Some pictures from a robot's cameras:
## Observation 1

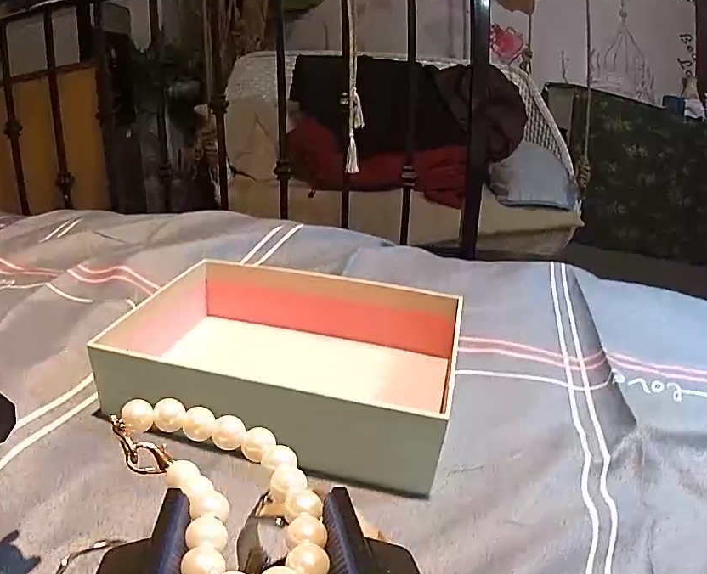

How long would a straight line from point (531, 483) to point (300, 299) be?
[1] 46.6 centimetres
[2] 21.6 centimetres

2

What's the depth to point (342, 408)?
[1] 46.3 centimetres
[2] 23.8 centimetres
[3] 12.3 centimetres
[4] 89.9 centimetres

2

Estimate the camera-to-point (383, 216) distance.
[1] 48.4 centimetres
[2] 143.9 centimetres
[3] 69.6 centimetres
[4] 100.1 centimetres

2

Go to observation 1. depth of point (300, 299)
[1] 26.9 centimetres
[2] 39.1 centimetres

2

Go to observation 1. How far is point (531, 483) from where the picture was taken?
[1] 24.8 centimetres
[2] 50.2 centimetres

1

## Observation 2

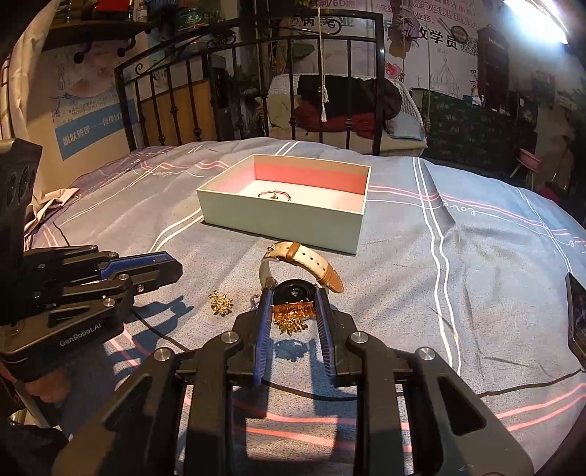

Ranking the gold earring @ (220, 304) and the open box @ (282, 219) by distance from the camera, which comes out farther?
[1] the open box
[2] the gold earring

1

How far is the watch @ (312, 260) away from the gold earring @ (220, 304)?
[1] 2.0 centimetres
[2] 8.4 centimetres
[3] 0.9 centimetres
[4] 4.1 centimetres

2

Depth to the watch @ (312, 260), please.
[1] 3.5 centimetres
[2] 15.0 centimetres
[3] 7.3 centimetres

2

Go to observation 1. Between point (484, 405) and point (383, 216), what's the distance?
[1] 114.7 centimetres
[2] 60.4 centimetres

1

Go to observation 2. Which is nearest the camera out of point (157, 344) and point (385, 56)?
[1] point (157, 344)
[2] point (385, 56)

1

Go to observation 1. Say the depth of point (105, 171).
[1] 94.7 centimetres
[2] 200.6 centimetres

1

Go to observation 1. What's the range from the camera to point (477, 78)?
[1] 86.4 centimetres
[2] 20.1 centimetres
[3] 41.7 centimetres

1

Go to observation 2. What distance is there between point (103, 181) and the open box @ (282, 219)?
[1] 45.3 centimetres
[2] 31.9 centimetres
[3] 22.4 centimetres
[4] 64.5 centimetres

4

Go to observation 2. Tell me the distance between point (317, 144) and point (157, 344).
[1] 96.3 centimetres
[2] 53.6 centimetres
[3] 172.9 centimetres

2

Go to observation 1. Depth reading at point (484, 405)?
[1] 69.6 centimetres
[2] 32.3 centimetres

2

